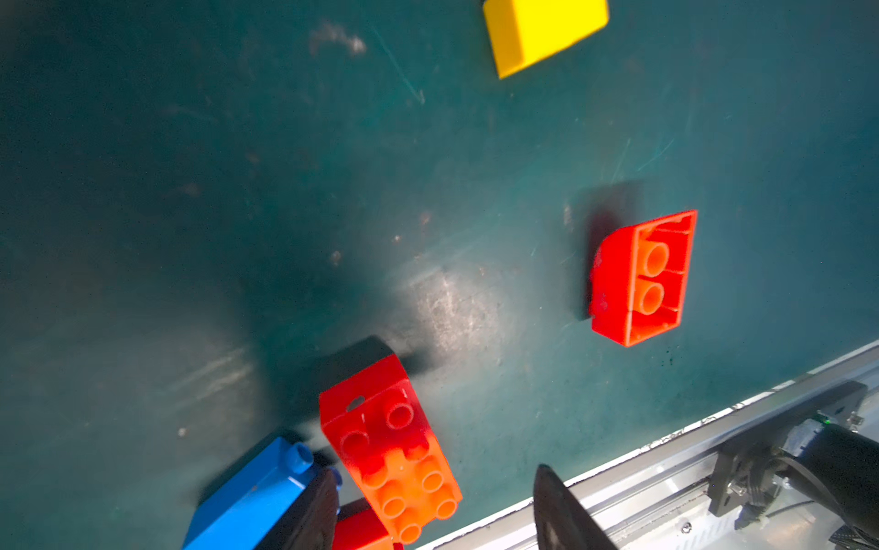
pre-approach end effector alignment for the yellow lego located at (532, 27): Right 3cm, up 11cm
approach-axis distance from fingertips to the yellow lego located at (532, 27): 5cm
